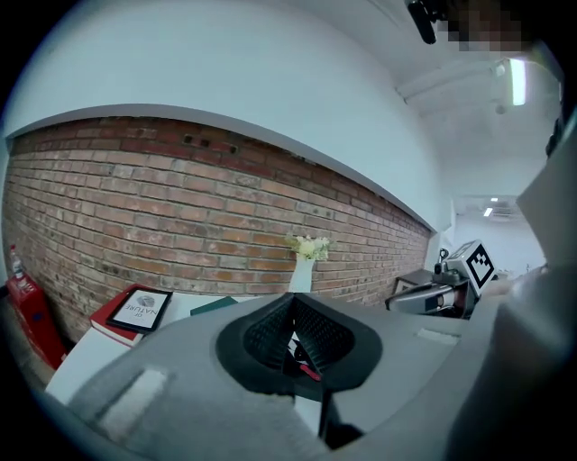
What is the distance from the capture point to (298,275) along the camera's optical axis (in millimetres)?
538

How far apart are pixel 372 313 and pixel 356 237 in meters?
0.878

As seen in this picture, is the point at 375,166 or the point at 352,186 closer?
the point at 375,166

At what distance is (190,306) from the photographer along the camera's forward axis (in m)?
0.401

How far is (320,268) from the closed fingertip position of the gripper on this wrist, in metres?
0.677

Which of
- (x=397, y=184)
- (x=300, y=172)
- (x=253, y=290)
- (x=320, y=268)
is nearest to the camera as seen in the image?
(x=253, y=290)

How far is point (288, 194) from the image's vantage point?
624mm

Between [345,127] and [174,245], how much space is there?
3.067 feet

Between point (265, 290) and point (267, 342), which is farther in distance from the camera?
point (265, 290)

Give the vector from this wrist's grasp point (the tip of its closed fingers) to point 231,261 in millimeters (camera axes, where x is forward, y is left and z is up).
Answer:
(427, 258, -94)

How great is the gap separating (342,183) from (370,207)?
0.329 m

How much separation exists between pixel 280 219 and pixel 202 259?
0.377 meters

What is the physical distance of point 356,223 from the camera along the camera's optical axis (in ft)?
2.753

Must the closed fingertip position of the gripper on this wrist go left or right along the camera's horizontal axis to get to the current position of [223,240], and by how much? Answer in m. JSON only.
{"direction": "left", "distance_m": 0.282}

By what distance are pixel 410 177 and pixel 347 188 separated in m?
0.738

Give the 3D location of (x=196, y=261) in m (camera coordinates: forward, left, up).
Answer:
(0.476, 0.381, -0.141)

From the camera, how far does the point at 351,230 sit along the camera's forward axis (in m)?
0.821

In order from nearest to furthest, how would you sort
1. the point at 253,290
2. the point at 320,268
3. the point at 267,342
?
the point at 267,342, the point at 253,290, the point at 320,268

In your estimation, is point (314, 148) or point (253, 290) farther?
point (253, 290)

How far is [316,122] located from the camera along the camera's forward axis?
1.624ft

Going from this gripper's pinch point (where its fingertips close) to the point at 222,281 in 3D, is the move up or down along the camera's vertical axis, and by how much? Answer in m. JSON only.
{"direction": "down", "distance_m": 0.181}

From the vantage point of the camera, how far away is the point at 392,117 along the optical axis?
78.4 cm

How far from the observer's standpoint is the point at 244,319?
6.3cm

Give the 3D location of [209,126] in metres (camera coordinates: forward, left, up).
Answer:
(0.445, 0.340, 0.422)

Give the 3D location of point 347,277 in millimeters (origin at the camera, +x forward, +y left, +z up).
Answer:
(851, -384, -346)

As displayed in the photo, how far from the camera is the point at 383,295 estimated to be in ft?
3.746

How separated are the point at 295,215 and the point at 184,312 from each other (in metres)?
0.601
